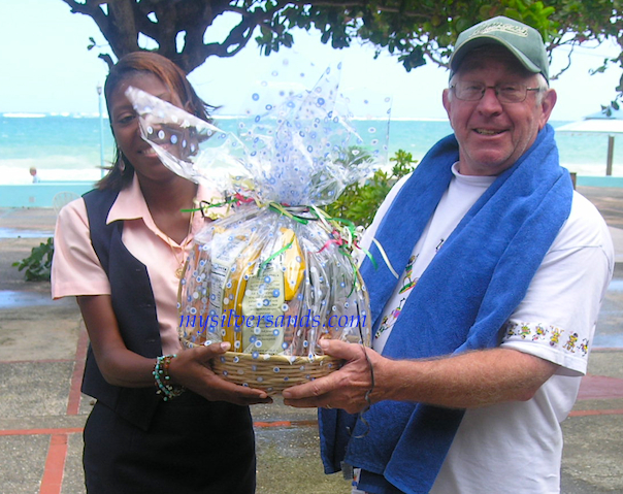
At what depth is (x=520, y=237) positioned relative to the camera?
1.68m

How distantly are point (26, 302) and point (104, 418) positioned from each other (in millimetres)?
5740

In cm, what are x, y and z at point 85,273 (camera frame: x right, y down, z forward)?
(-61, 7, 186)

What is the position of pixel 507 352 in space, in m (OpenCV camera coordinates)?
(0.47, 0.25, 1.66)

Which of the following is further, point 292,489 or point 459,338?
point 292,489

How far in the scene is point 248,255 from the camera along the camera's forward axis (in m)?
1.63

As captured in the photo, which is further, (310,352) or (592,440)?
(592,440)

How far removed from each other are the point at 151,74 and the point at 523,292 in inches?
45.4

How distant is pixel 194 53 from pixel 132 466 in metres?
4.26

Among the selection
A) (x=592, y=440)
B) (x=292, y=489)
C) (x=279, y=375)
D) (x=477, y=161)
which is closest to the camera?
(x=279, y=375)

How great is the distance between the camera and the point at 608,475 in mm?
3896

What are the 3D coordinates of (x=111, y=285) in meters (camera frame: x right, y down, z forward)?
(-0.54, 0.10, 1.85)

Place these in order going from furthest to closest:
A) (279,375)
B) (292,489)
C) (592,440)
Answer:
(592,440)
(292,489)
(279,375)

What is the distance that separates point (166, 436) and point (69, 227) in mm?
649

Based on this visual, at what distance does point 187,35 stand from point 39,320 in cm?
304

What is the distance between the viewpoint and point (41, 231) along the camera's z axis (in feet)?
41.4

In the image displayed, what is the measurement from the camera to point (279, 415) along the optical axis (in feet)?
14.9

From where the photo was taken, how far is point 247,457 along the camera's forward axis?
2135mm

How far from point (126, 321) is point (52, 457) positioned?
2.46 metres

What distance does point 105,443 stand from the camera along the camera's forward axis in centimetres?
197

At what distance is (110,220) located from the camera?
6.21 feet

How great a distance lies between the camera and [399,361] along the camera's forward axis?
1.68m
